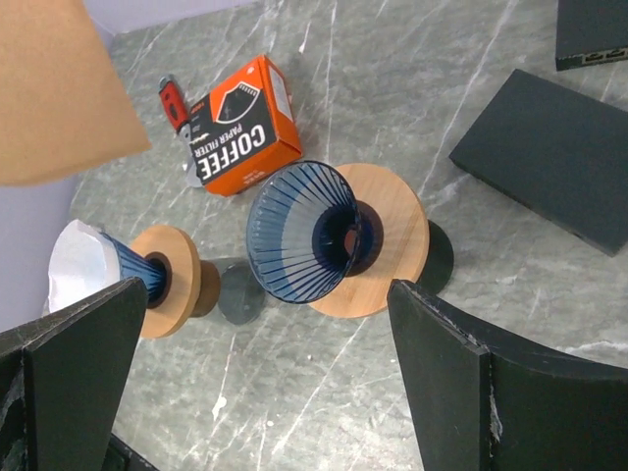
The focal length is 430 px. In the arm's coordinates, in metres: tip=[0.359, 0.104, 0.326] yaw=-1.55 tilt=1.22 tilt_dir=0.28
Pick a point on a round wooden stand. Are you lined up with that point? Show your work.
Round wooden stand: at (164, 244)
Going straight down, the gripper lands at: (473, 324)
Gap right in the image ≈ -0.266 m
Gap up in the image ≈ 0.086 m
Image right, in the arm's axes = (cos(yaw), sin(yaw)) = (cos(-1.55), sin(-1.55)) = (0.021, -1.000)
Image up, in the arm's axes = (-sin(yaw), cos(yaw)) = (1.000, 0.021)
Move = gap right × image right + gap up × image up = -0.266 × (0.021, -1.000) + 0.086 × (1.000, 0.021) = (0.080, 0.268) m
New position = tip + move = (0.359, 0.104) + (0.080, 0.268) = (0.439, 0.372) m
Distance to move = √(0.080² + 0.268²) = 0.280 m
Lined up (within 0.02 m)? 0.280 ≥ 0.02, so no
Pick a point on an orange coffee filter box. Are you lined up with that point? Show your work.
Orange coffee filter box: at (245, 144)
Going straight down, the gripper lands at: (473, 324)
Gap right in the image ≈ -0.230 m
Gap up in the image ≈ 0.227 m
Image right, in the arm's axes = (cos(yaw), sin(yaw)) = (cos(-1.55), sin(-1.55)) = (0.021, -1.000)
Image up, in the arm's axes = (-sin(yaw), cos(yaw)) = (1.000, 0.021)
Move = gap right × image right + gap up × image up = -0.230 × (0.021, -1.000) + 0.227 × (1.000, 0.021) = (0.222, 0.235) m
New position = tip + move = (0.359, 0.104) + (0.222, 0.235) = (0.581, 0.339) m
Distance to move = √(0.222² + 0.235²) = 0.323 m
Lined up (within 0.02 m)? 0.323 ≥ 0.02, so no
